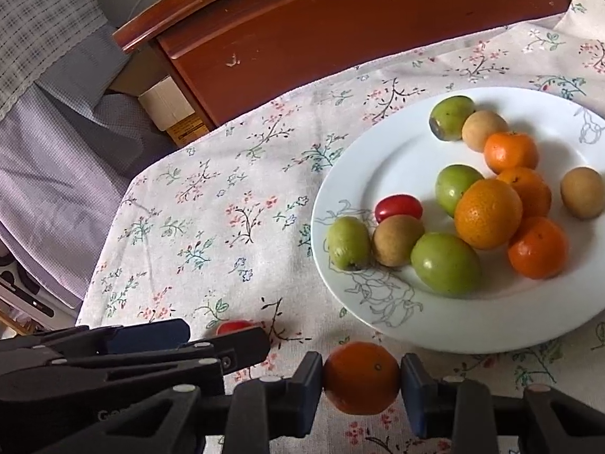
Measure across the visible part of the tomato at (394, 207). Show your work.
Physical size ≈ 2.7 cm
Opposite edges: (375, 209), (421, 205)
Size in pixels = √((421 − 375)² + (209 − 205)²) = 46 px
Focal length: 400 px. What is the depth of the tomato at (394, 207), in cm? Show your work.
Depth = focal length × physical size / size in pixels = 400 × 2.7 / 46 = 23.5 cm
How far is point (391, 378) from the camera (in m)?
0.129
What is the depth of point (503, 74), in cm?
29.0
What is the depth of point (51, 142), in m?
0.422
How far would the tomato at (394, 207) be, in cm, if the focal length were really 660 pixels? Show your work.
Depth = focal length × physical size / size in pixels = 660 × 2.7 / 46 = 38.7 cm
